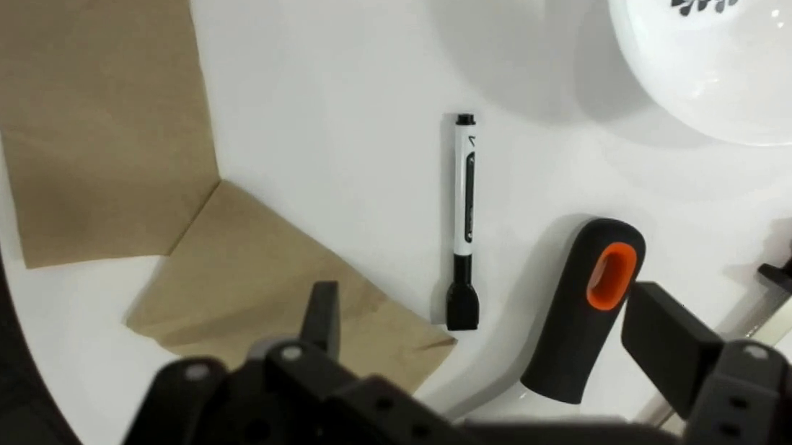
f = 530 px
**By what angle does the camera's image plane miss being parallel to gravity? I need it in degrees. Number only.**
73

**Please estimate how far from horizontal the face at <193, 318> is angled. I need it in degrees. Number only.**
0

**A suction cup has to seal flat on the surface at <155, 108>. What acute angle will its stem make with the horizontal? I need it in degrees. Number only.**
85

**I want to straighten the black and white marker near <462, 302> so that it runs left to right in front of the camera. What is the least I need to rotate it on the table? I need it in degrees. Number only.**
89

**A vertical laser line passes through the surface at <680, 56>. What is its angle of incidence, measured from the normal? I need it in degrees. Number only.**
4

